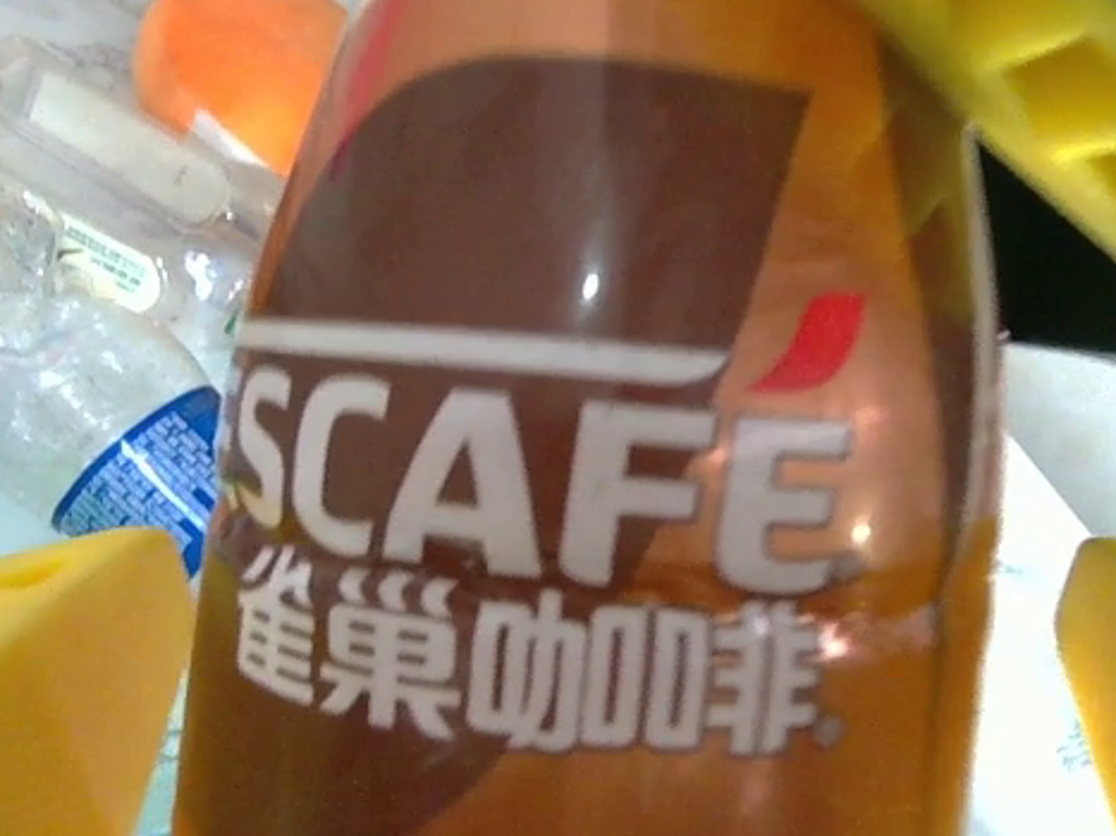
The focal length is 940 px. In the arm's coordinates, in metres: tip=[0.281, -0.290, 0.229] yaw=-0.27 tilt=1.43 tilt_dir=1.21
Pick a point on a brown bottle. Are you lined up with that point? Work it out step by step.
Brown bottle: at (593, 440)
Going straight down, the gripper lands at: (622, 583)
Error right in the image ≈ -0.022 m
Error up in the image ≈ -0.017 m (measured parallel to the ground, though from here the point appears above the landing spot)
Image right, in the arm's axes = (cos(yaw), sin(yaw)) = (cos(-0.27), sin(-0.27)) = (0.964, -0.267)
Image up, in the arm's axes = (-sin(yaw), cos(yaw)) = (0.267, 0.964)
Move = error right * image right + error up * image up = -0.022 * (0.964, -0.267) + (-0.017) * (0.267, 0.964) = (-0.026, -0.011) m
Goal = tip + move = (0.281, -0.290) + (-0.026, -0.011) = (0.255, -0.301) m
Length of the move = sqrt((-0.026)^2 + (-0.011)^2) = 0.028 m
Lined up (within 0.02 m)? 0.028 >= 0.02, so no
